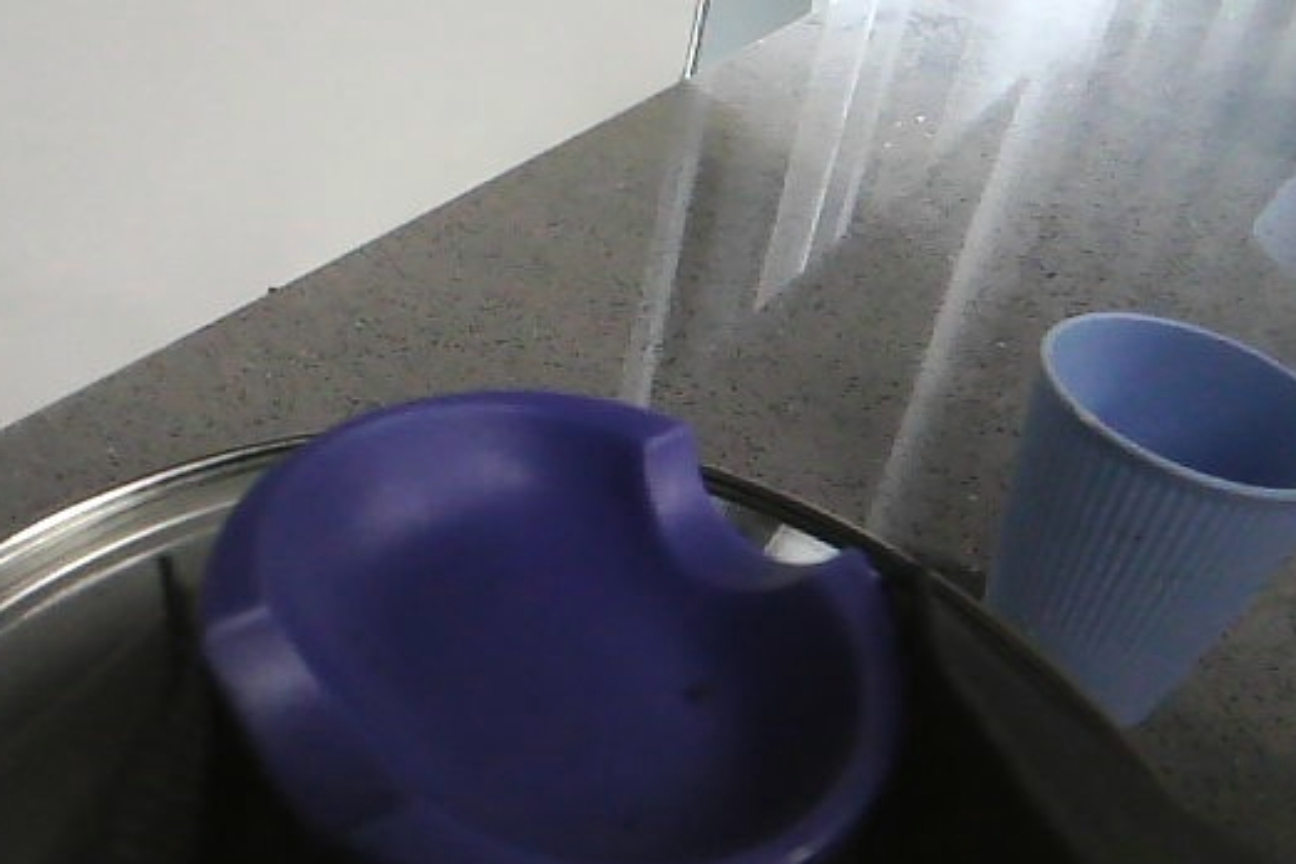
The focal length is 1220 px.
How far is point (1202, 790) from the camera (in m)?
0.35
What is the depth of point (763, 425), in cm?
47.0
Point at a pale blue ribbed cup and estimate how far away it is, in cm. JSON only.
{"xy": [1150, 567], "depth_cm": 32.0}
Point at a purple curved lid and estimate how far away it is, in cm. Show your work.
Position in the image: (510, 666)
Edges: (280, 467), (818, 858)
Size in pixels = √((818 − 280)² + (858 − 467)²) = 665 px
Physical size ≈ 5.3 cm
Distance = focal length × physical size ÷ size in pixels = 1220 × 5.3 ÷ 665 = 9.7 cm
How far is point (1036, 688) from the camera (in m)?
0.08
